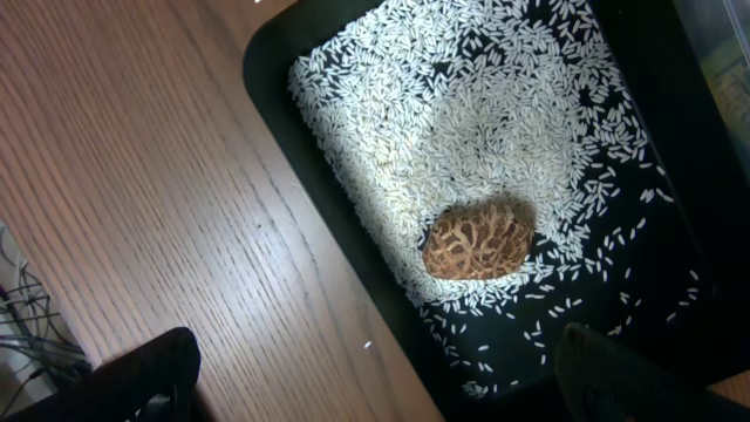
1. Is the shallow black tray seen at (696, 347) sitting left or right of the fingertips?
right
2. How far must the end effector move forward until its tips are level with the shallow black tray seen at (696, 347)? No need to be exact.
10 cm
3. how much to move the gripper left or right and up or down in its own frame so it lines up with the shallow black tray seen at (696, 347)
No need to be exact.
19 cm to the right, 10 cm down
